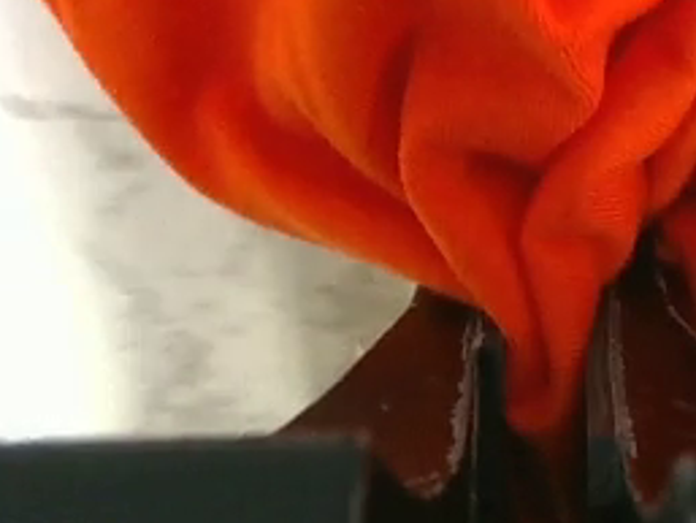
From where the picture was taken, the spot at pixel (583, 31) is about 4 inches away.
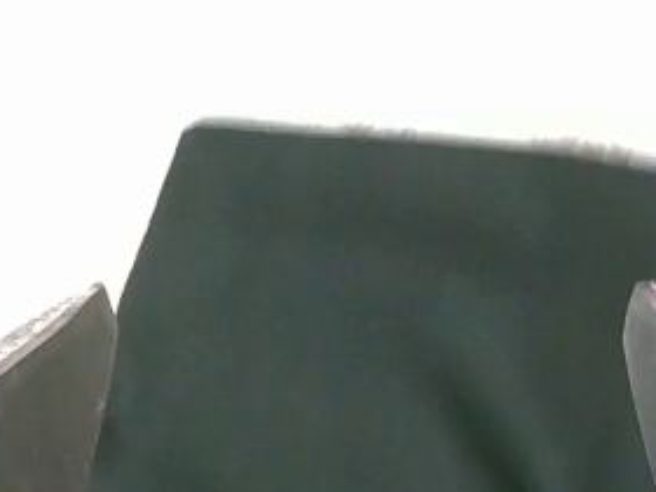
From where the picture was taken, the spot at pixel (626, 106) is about 11 inches away.
